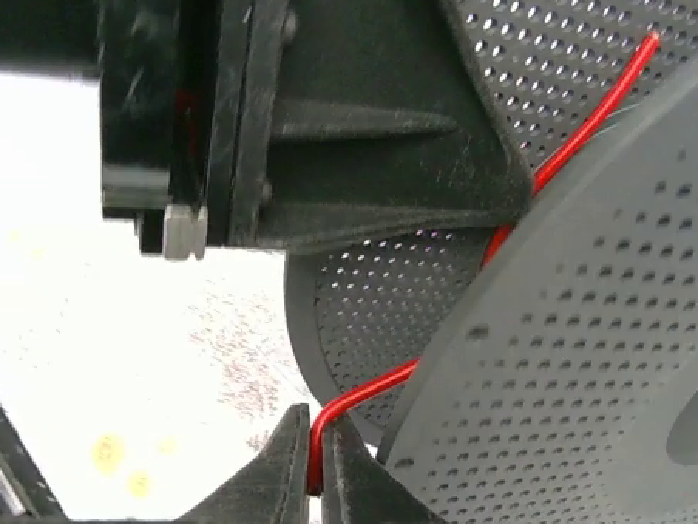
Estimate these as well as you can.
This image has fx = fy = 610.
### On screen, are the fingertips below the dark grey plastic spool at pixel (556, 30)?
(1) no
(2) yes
(2) yes

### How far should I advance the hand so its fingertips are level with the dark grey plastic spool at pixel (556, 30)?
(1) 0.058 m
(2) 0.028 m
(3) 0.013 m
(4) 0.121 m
(1) 0.058 m

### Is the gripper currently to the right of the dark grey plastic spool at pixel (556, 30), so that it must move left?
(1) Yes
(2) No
(2) No

